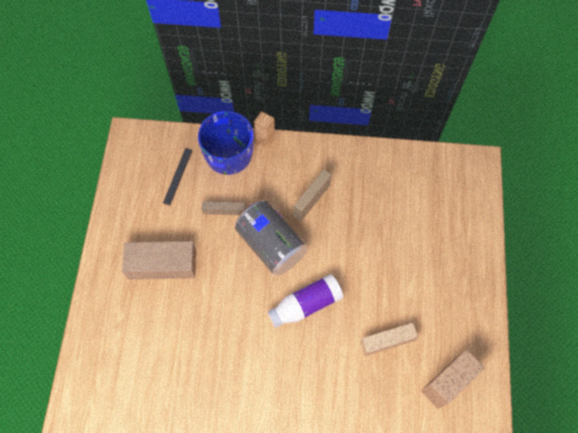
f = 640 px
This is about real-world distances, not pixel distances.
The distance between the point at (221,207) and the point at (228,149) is 13 centimeters.
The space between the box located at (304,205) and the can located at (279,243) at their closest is 3 centimeters.
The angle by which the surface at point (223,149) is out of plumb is 90°.
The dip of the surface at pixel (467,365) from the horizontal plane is 0°.
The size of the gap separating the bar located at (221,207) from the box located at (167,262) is 7 centimeters.
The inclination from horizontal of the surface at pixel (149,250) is 0°.
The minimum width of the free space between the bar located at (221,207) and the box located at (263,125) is 12 centimeters.
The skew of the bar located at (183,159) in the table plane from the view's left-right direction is 73°.
